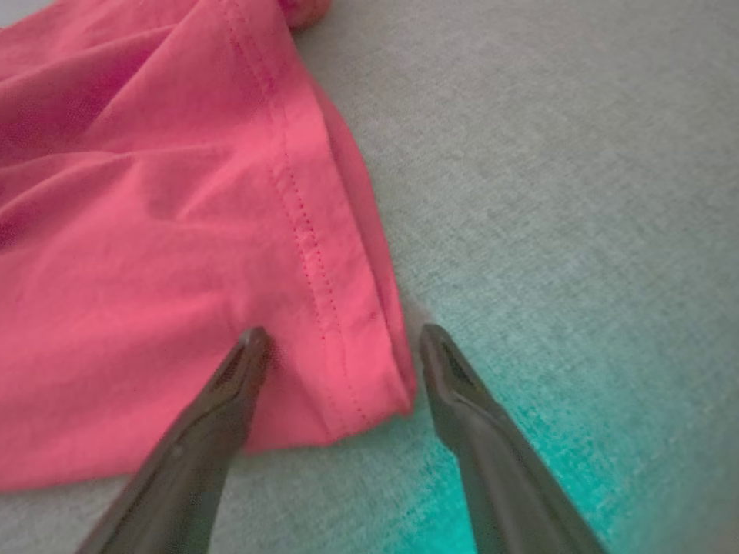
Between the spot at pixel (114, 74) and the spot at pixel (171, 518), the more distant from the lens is the spot at pixel (114, 74).
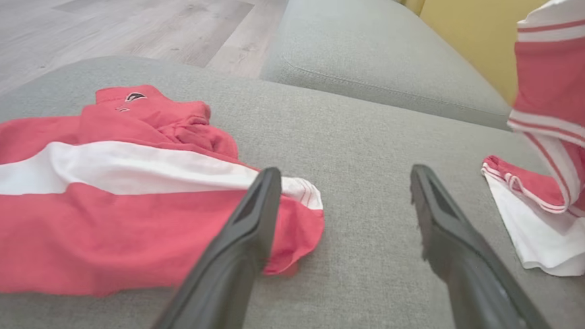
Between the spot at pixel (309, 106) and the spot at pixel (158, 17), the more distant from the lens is the spot at pixel (158, 17).
